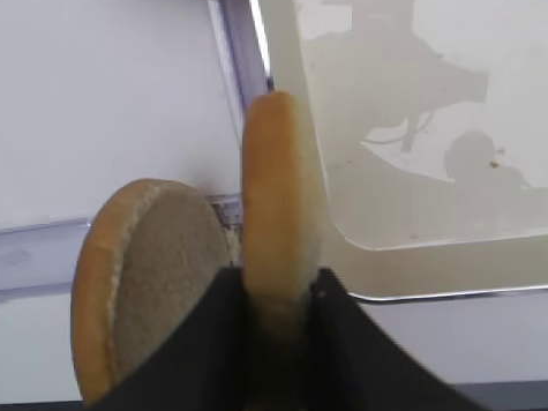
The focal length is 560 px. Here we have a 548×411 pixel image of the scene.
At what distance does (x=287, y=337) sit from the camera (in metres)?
0.108

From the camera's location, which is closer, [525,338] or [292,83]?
[292,83]

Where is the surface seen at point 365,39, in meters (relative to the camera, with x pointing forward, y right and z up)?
(0.205, 0.033, 0.061)

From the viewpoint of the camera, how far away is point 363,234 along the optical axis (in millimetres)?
235

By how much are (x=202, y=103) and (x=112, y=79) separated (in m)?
0.038

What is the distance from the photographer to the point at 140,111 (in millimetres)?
232

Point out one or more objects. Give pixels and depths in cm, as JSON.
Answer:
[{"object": "tray", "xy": [480, 263], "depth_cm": 22.1}]

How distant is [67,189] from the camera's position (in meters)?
0.251

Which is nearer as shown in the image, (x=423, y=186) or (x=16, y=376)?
(x=423, y=186)

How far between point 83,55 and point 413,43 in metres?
0.129

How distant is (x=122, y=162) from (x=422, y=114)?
0.126m

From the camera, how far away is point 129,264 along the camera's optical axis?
17.1cm

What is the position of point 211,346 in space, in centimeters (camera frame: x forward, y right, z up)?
(8.5, -0.9, -2.1)

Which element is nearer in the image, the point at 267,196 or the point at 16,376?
the point at 267,196

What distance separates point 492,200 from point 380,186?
43 mm

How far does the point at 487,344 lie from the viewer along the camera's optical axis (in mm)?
249

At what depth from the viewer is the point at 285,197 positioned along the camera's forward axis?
10.7 centimetres

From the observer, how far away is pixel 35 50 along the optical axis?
0.228 m
